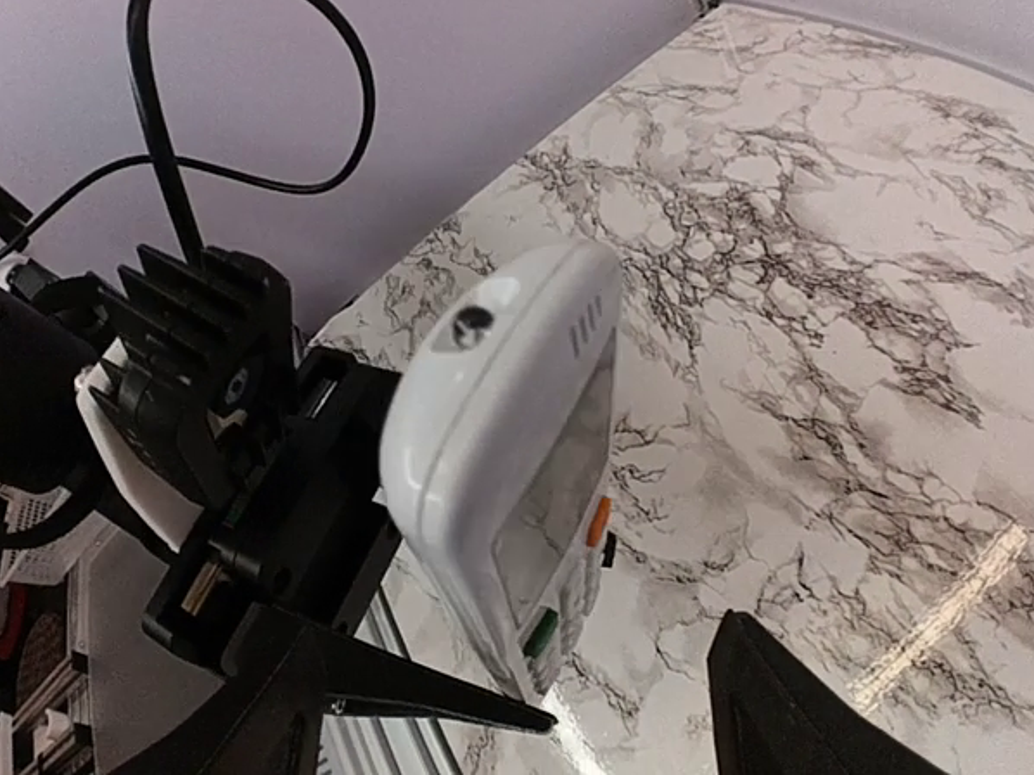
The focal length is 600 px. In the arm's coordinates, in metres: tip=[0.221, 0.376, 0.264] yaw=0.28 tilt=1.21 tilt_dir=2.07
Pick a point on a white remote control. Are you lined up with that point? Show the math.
White remote control: pixel (531, 338)
Where the gripper would land if lowered straight down: (738, 712)
Gap right in the image ~ 0.025 m (as if seen from straight overhead; perspective puts the point's pixel left of the landing spot)
Gap up in the image ~ 0.028 m
Image right, in the arm's axes = (cos(yaw), sin(yaw)) = (cos(0.28), sin(0.28)) = (0.961, 0.276)
Image up, in the arm's axes = (-sin(yaw), cos(yaw)) = (-0.276, 0.961)
Move = gap right * image right + gap up * image up = 0.025 * (0.961, 0.276) + 0.028 * (-0.276, 0.961) = (0.016, 0.034) m
New position = tip + move = (0.221, 0.376) + (0.016, 0.034) = (0.237, 0.410) m
Length of the move = sqrt(0.016**2 + 0.034**2) = 0.038 m
Lined up (within 0.02 m)? 0.038 >= 0.02, so no
